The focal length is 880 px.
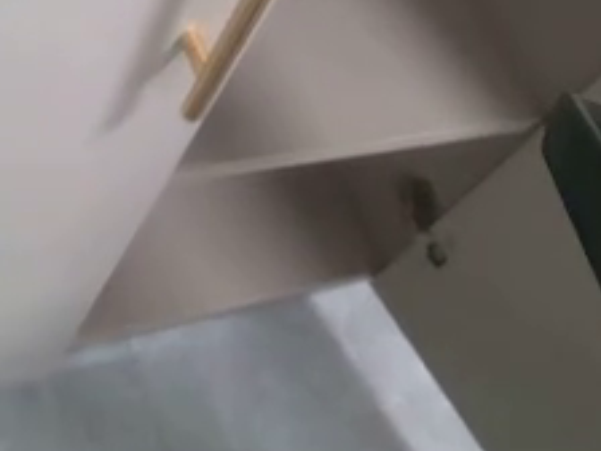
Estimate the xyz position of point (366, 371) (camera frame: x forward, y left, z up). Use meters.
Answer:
(1.095, -0.073, -0.175)

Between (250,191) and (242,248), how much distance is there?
6.9 centimetres

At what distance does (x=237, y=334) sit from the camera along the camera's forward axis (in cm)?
103.5

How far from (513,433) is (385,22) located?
44.1cm

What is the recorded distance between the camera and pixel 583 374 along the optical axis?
85.0cm

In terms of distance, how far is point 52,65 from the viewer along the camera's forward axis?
0.37 metres

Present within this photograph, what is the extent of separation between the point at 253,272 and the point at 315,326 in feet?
0.54

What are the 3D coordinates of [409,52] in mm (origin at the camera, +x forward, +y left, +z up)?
(765, -89, 149)

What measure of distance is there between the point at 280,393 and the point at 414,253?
0.743ft

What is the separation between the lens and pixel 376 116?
28.18 inches

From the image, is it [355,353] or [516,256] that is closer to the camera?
[516,256]

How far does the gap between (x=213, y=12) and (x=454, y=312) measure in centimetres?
60.9

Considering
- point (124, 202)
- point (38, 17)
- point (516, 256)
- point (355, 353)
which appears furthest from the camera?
point (355, 353)

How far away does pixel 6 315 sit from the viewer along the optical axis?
63.0 centimetres

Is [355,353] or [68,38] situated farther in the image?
[355,353]

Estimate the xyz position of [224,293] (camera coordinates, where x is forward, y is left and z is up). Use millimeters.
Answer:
(931, 85, -71)

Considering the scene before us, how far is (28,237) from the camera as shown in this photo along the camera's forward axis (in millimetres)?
525

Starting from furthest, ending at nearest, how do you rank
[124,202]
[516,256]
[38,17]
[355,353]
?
[355,353] → [516,256] → [124,202] → [38,17]

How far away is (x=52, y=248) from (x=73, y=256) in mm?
30

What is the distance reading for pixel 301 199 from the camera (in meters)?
1.02

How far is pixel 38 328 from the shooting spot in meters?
0.68

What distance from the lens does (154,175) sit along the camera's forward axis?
523mm
